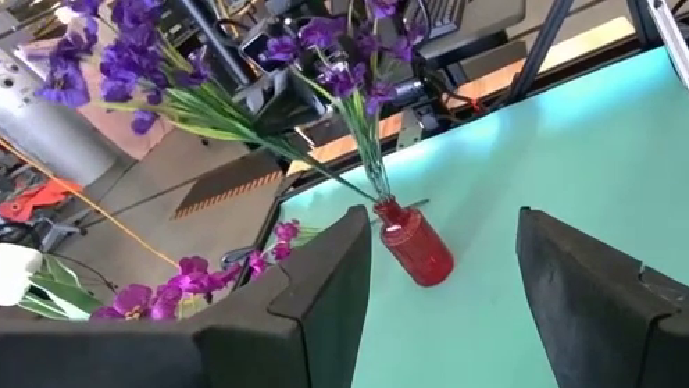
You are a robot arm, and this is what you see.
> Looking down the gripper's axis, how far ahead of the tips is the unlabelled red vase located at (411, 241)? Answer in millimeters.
357 millimeters.
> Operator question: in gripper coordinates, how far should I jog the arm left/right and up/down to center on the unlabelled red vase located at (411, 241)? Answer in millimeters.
4 millimeters to the left, 223 millimeters down.
